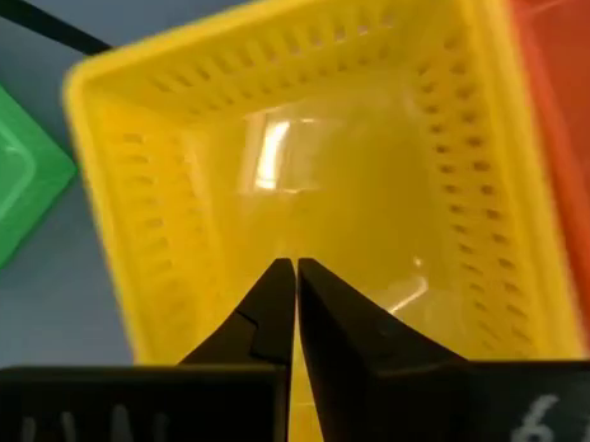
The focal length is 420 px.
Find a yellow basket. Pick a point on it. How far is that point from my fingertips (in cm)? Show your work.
Where the fingertips would meet: at (304, 284), depth: about 10.9 cm
Yellow basket: at (307, 128), depth: about 17.6 cm
Forward = object depth - fingertip depth = 17.6 - 10.9 = 6.7 cm
Right of the fingertips: about 0.8 cm
Down from the fingertips: about -5.5 cm
Straight-line distance = sqrt(forward^2 + right^2 + down^2) = sqrt(6.7^2 + 0.8^2 + (-5.5)^2) = 8.7 cm
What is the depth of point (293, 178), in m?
0.18
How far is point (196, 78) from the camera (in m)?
0.13
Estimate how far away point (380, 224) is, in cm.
17.4
